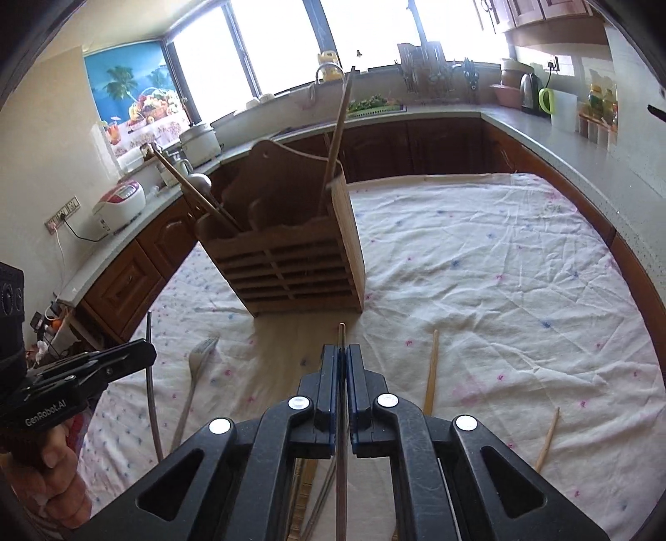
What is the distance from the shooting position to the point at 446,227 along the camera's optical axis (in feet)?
1.117

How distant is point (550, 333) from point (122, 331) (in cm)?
124.0

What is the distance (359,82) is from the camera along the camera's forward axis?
1.229 metres

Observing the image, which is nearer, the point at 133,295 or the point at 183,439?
the point at 183,439

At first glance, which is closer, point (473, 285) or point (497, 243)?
point (473, 285)

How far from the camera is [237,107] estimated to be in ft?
5.426

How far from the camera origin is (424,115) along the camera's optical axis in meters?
0.910

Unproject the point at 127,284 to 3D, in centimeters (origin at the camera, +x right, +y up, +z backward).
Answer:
(-87.4, 0.4, -80.2)

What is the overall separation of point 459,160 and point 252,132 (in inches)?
58.57

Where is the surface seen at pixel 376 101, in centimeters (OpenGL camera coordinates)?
(19.5, 94.0, -105.5)

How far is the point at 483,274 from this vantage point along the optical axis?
0.262 metres

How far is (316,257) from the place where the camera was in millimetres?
230

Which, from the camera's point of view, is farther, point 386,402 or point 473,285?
point 473,285

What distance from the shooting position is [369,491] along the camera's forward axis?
14.3cm

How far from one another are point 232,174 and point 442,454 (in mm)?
1593

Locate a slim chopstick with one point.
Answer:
(341, 333)

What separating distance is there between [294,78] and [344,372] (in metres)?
2.107

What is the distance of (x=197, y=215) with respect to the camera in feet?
3.865
